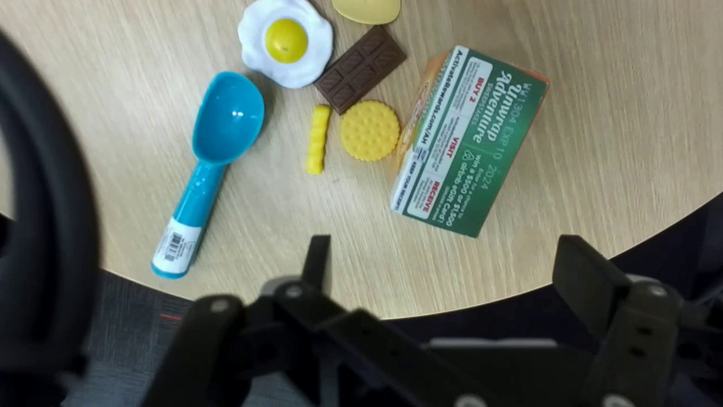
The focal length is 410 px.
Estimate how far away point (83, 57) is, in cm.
31.5
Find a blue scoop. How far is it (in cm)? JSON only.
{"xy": [229, 120], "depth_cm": 31.2}
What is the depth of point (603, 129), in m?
0.328
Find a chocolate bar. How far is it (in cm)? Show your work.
Location: (375, 55)
Edge pixels: (326, 98), (393, 39)
Span in the image = √((393 - 326)² + (98 - 39)²) = 89 px
Actual span ≈ 6.5 cm
Distance = focal length · actual span / span in the image = 410 · 6.5 / 89 = 29.9 cm
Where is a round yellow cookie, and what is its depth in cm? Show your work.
Location: (370, 122)
Edge pixels: (370, 100), (370, 161)
Span in the image = 161 - 100 = 61 px
Actual span ≈ 4.7 cm
Distance = focal length · actual span / span in the image = 410 · 4.7 / 61 = 31.6 cm
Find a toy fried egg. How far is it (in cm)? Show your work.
Location: (284, 31)
Edge pixels: (241, 44), (332, 44)
Span in the image = 332 - 241 = 91 px
Actual span ≈ 6.7 cm
Distance = focal length · actual span / span in the image = 410 · 6.7 / 91 = 30.2 cm
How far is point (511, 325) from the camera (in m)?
0.657
